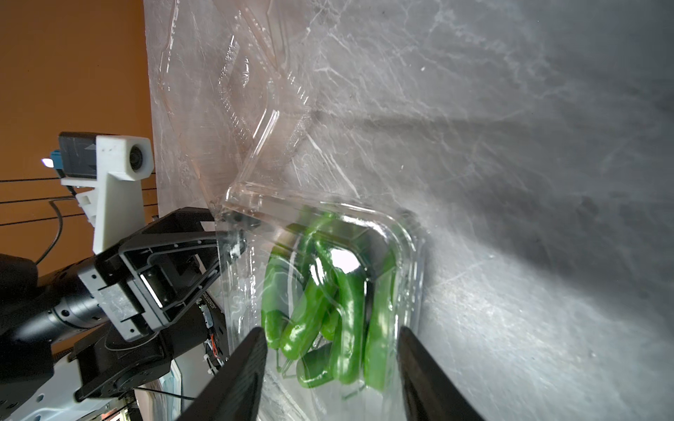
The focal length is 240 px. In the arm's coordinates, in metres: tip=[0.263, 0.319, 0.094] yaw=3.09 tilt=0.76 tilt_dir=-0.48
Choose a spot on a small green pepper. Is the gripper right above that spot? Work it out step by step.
Small green pepper: pixel (380, 332)
Going straight down, the gripper lands at: (410, 275)
Gap right in the picture ≈ -0.004 m
Gap up in the picture ≈ -0.024 m
Picture right, in the arm's axes = (cos(yaw), sin(yaw)) = (cos(3.09), sin(3.09)) = (-0.999, 0.052)
Picture up, in the arm's axes = (-sin(yaw), cos(yaw)) = (-0.052, -0.999)
Move = gap right × picture right + gap up × picture up = -0.004 × (-0.999, 0.052) + (-0.024) × (-0.052, -0.999) = (0.005, 0.024) m
Goal = tip + move = (0.263, 0.319) + (0.005, 0.024) = (0.268, 0.343) m
Length of the move = √(0.005² + 0.024²) = 0.025 m
Lined up (within 0.02 m)? 0.025 ≥ 0.02, so no
